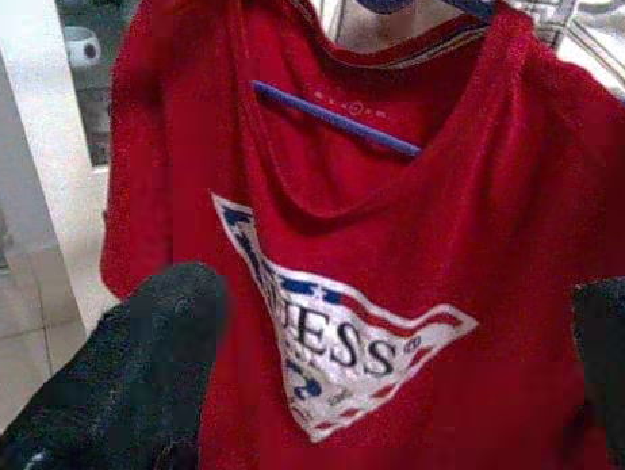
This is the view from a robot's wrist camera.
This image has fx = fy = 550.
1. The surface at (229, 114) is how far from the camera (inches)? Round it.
14in
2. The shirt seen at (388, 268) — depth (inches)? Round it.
13in
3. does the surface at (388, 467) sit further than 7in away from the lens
yes
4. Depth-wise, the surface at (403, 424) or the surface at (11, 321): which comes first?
the surface at (403, 424)
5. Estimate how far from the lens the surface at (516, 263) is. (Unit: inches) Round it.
12in
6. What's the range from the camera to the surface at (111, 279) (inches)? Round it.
20in
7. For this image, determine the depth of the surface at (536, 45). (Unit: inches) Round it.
10in
